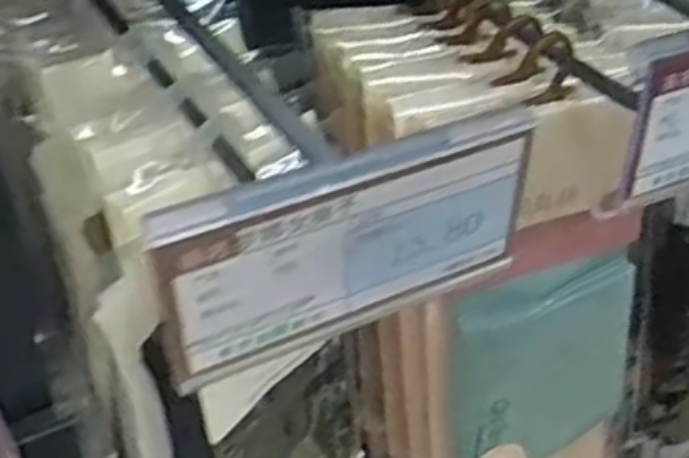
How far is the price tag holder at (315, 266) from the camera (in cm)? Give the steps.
Edge pixels: (157, 301), (523, 190)
Real span ≈ 7.7 cm
Apparent span = √((523 - 157)² + (301 - 190)²) = 382 px
Focal length ≈ 950 px
Distance = focal length · real span / apparent span = 950 · 7.7 / 382 = 19.1 cm
